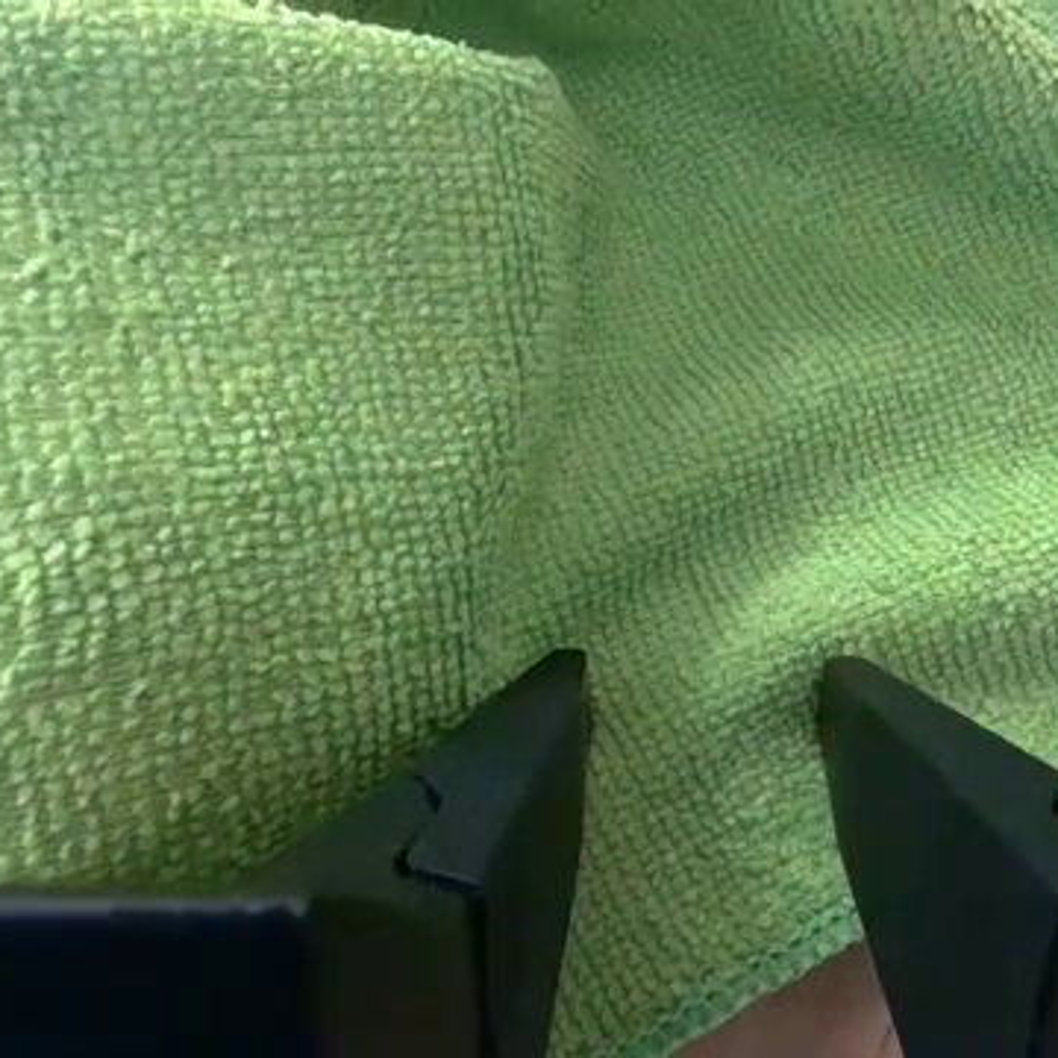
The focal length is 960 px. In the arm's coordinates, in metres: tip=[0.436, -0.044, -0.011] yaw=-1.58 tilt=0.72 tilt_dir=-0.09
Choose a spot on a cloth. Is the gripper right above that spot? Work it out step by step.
Cloth: pixel (697, 692)
Where the gripper would land: (715, 713)
Gap right in the picture ≈ -0.002 m
Gap up in the picture ≈ 0.002 m
Picture right, in the arm's axes = (cos(yaw), sin(yaw)) = (cos(-1.58), sin(-1.58)) = (-0.009, -1.000)
Picture up, in the arm's axes = (-sin(yaw), cos(yaw)) = (1.000, -0.009)
Move = gap right × picture right + gap up × picture up = -0.002 × (-0.009, -1.000) + 0.002 × (1.000, -0.009) = (0.002, 0.002) m
Target = tip + move = (0.436, -0.044) + (0.002, 0.002) = (0.438, -0.042) m
Length of the move = √(0.002² + 0.002²) = 0.003 m
Lined up (within 0.02 m)? 0.003 < 0.02, so yes
